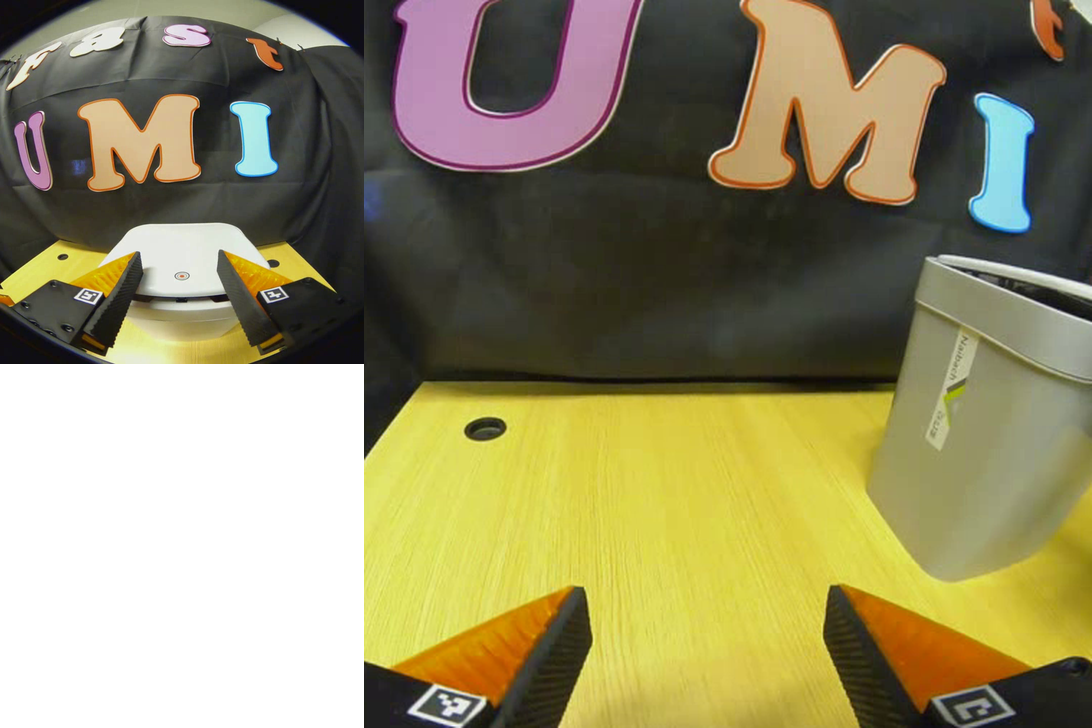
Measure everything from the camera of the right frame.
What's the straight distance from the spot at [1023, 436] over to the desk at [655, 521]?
329 mm

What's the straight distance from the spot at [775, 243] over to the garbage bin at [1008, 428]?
367 mm

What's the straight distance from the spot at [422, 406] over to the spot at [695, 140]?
521 mm

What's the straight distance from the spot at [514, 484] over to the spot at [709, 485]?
208 mm

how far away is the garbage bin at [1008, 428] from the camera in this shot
290 mm

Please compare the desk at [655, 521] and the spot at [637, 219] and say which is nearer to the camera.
the desk at [655, 521]

